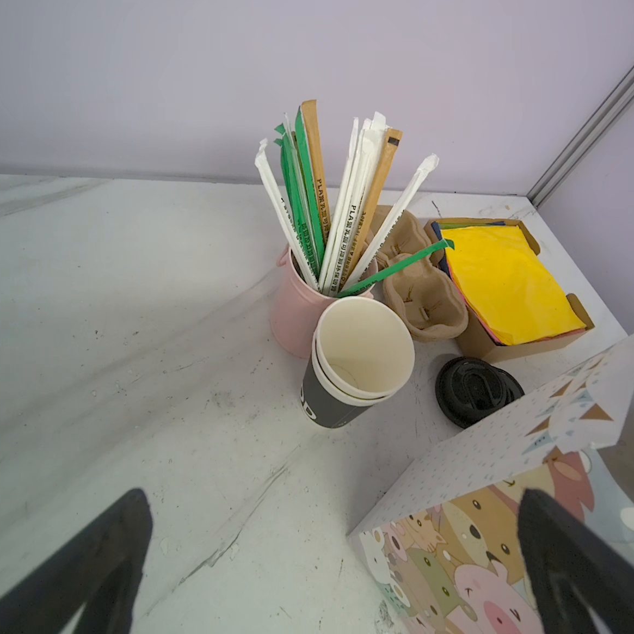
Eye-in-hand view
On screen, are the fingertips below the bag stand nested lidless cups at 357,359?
Yes.
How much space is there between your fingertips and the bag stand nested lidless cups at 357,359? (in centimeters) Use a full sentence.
The bag stand nested lidless cups at 357,359 sits 28.5 centimeters from the gripper's fingertips.
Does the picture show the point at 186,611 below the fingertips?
Yes.
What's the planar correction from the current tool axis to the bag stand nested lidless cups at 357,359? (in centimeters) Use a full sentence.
Move the gripper 1.7 centimeters to the right and 13.3 centimeters down.
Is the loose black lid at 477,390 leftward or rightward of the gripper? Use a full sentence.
Compared with the jaws, the loose black lid at 477,390 is off to the right.
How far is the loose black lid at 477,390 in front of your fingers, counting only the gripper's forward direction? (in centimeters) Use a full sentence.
Depth-wise, along the approach, the loose black lid at 477,390 lies in front of the fingers by 29.0 centimeters.
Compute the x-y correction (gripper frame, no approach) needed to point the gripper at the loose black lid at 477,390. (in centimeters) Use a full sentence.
It's 16.6 centimeters to the right and 20.2 centimeters down in the gripper's frame.
